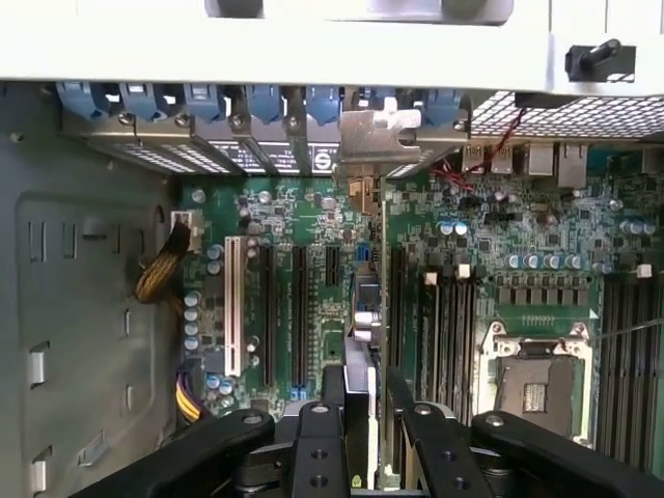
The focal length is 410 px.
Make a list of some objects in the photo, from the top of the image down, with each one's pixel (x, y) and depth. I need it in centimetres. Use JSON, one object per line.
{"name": "blue plastic clip", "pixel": [88, 101], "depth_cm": 13.4}
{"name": "blue plastic clip", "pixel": [146, 102], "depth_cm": 13.5}
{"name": "blue plastic clip", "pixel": [205, 102], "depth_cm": 13.6}
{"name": "blue plastic clip", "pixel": [265, 103], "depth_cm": 13.6}
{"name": "blue plastic clip", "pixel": [323, 104], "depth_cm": 13.7}
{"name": "blue plastic clip", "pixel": [441, 106], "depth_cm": 13.6}
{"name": "red wire", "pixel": [446, 171], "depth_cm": 24.4}
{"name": "white PCI slot", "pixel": [234, 246], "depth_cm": 24.6}
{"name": "black expansion slot", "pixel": [332, 253], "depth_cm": 25.3}
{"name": "black memory slot", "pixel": [397, 255], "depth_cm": 25.6}
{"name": "black expansion slot", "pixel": [268, 268], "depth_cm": 25.2}
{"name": "green motherboard", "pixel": [490, 278], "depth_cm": 26.4}
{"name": "black expansion slot", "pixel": [300, 289], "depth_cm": 25.1}
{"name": "black expansion slot", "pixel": [450, 304], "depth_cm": 26.1}
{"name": "black expansion slot", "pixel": [629, 367], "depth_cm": 26.9}

